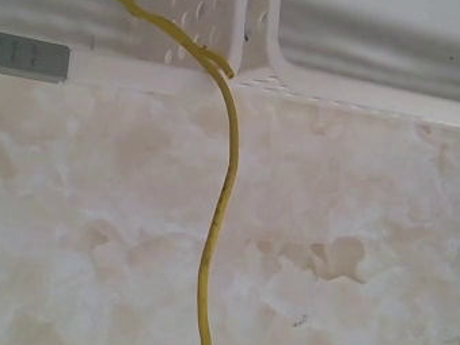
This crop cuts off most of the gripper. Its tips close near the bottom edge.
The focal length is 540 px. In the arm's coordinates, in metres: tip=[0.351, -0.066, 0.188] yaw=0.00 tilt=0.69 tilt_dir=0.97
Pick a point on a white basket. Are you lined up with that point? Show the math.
White basket: pixel (379, 33)
Where the gripper would land, going straight down: (33, 252)
Offset right in the image ≈ 0.207 m
Offset up in the image ≈ 0.130 m
Image right, in the arm's axes = (cos(yaw), sin(yaw)) = (cos(0.00), sin(0.00)) = (1.000, 0.000)
Image up, in the arm's axes = (-sin(yaw), cos(yaw)) = (0.000, 1.000)
Move = offset right × image right + offset up × image up = 0.207 × (1.000, 0.000) + 0.130 × (0.000, 1.000) = (0.207, 0.130) m
Goal = tip + move = (0.351, -0.066) + (0.207, 0.130) = (0.558, 0.064) m
Length of the move = √(0.207² + 0.130²) = 0.244 m
Lined up (within 0.02 m)? 0.244 ≥ 0.02, so no
